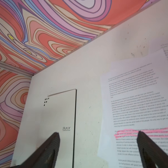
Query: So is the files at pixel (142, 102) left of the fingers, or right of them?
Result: right
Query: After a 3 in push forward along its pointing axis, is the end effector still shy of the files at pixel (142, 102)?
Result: yes
